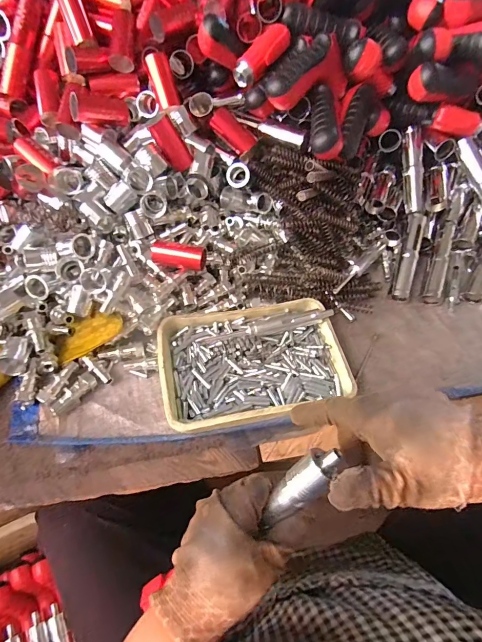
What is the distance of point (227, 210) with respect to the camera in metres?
0.495

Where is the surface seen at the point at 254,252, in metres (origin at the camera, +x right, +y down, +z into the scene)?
(0.017, -0.090, 0.471)

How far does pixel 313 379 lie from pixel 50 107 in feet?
1.551

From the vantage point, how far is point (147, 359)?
41.6 centimetres

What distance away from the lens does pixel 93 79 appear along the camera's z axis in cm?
46.4

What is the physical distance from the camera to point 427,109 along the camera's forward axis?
1.626 ft

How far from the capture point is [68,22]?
44.0cm

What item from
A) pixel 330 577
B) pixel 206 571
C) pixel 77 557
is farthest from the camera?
pixel 77 557

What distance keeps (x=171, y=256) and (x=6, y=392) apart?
237mm

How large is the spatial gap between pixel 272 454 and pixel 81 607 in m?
0.290

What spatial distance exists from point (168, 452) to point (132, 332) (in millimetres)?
147

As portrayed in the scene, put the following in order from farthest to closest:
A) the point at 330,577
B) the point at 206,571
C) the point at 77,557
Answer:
1. the point at 77,557
2. the point at 330,577
3. the point at 206,571

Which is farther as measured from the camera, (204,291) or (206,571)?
(204,291)

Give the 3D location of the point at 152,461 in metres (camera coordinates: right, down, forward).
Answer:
(-0.090, 0.143, 0.369)

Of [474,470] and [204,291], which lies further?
[204,291]

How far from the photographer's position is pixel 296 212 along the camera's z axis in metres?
0.470

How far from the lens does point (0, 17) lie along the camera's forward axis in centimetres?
46.4

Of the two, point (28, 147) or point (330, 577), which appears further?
point (28, 147)

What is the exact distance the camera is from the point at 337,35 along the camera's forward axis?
462mm

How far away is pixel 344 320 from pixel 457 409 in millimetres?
227

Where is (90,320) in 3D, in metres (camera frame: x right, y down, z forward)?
(-0.178, -0.001, 0.427)

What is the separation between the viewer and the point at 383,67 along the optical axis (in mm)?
501

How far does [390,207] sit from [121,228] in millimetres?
385
